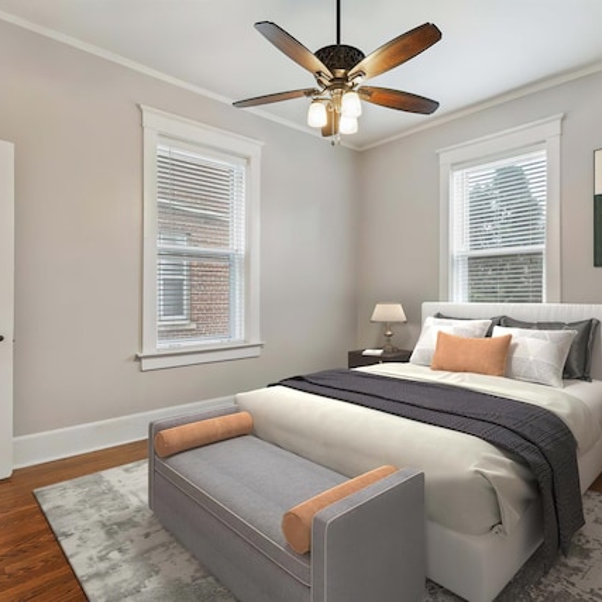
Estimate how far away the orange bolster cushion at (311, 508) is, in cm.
131.2
